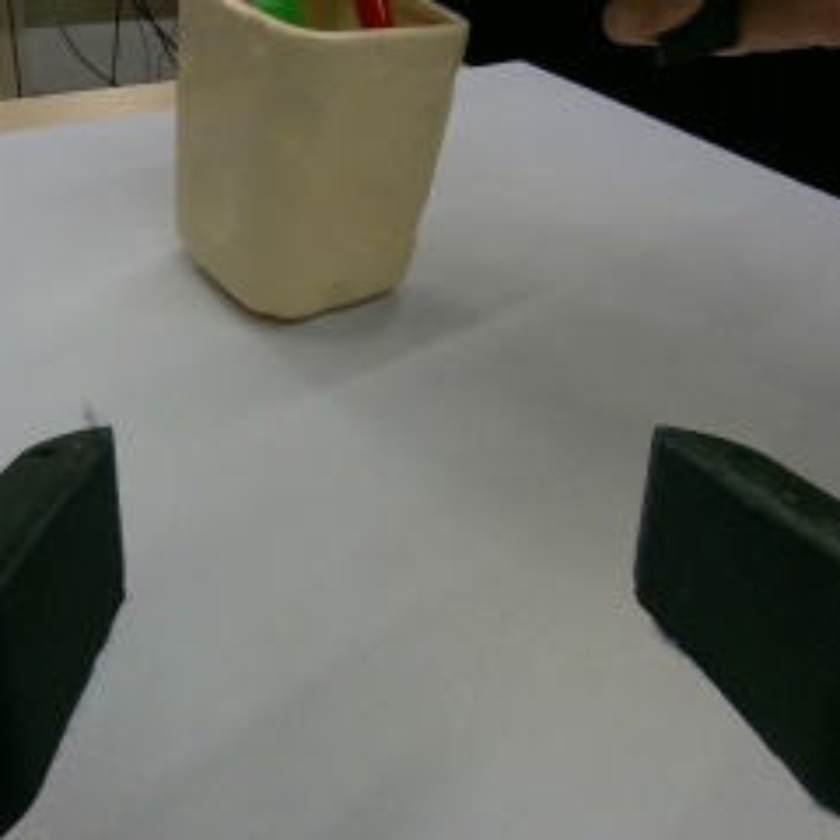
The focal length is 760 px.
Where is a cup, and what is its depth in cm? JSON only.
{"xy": [313, 148], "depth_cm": 25.1}
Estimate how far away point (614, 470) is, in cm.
27.1
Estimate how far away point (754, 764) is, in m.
0.19
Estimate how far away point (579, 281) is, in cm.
37.2
